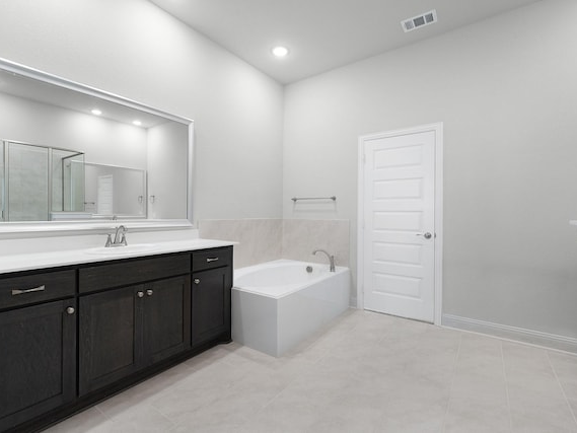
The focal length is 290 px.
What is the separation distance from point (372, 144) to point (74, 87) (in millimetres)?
2834

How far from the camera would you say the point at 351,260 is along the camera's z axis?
11.8 ft

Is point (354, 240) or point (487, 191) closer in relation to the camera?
point (487, 191)

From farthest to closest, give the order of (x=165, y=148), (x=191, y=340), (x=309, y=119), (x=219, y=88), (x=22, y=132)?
(x=309, y=119), (x=219, y=88), (x=165, y=148), (x=191, y=340), (x=22, y=132)

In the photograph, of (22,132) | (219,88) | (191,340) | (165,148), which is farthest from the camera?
(219,88)

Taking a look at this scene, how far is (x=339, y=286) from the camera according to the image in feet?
10.9

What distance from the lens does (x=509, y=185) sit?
106 inches

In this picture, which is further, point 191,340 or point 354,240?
point 354,240

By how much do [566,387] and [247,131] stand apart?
3.53 meters

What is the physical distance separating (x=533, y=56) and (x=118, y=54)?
11.4ft

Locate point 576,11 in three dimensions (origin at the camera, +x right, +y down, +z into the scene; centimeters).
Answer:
(234, -167, 245)

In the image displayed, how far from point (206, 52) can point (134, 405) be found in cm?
309

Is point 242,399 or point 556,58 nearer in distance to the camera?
point 242,399

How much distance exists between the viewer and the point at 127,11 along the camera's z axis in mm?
2332

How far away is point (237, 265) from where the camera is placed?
3.38 meters

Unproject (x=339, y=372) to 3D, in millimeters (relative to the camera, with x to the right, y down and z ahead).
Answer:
(362, 1122, 2125)

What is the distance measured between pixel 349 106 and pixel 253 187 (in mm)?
1528

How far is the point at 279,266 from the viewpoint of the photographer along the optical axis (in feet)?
11.8

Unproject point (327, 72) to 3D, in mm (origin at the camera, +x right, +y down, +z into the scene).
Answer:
(489, -1841, 3778)

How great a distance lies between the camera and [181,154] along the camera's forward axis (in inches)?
109

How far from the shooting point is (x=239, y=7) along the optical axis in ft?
8.60

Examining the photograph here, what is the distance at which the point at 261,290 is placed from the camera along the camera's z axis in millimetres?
2527

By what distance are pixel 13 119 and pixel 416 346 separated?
3372 millimetres
